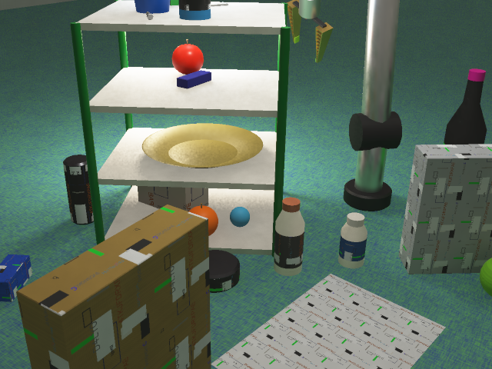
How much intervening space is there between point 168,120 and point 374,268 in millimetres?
915

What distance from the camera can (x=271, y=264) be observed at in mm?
1003

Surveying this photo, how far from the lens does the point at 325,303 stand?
902 millimetres

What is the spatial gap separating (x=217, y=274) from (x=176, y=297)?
326 millimetres

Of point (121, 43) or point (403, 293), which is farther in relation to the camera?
point (121, 43)

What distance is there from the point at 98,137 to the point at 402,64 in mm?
1423

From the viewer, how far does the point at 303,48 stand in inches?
104.55

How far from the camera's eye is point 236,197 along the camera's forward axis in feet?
3.988

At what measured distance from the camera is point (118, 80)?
3.498 feet

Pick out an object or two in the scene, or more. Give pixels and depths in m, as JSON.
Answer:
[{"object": "bottle", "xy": [289, 238], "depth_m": 0.937}]

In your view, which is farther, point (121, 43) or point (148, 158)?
point (121, 43)

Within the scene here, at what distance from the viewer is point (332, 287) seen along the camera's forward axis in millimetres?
940

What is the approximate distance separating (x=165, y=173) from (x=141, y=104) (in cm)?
13.8

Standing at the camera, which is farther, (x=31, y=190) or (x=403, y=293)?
(x=31, y=190)

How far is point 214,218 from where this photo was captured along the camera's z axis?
1040 millimetres

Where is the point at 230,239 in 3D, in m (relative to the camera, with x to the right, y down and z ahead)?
(-0.030, 0.104, 1.056)

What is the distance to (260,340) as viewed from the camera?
82.1 centimetres

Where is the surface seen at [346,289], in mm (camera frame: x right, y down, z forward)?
(168, 176, 936)
